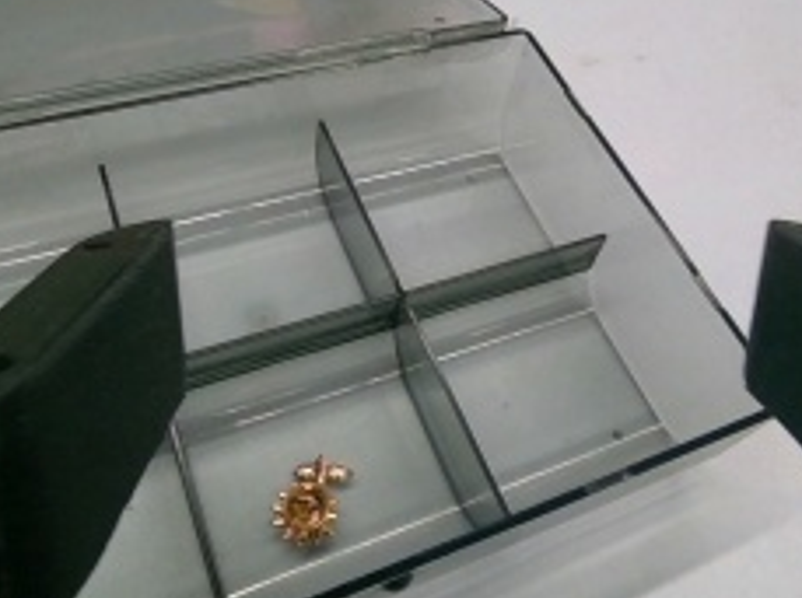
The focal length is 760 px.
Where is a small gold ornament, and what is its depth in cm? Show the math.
Pixel: (309, 501)
Endpoints: (298, 543), (320, 455)
Size in pixels = sqrt((320 - 298)**2 + (543 - 455)**2) = 91 px
Actual size ~ 2.1 cm
Depth = focal length * actual size / size in pixels = 760 * 2.1 / 91 = 17.5 cm
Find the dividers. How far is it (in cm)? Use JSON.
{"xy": [446, 417], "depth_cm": 17.7}
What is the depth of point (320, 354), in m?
0.198
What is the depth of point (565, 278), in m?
0.213
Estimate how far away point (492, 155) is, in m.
0.247
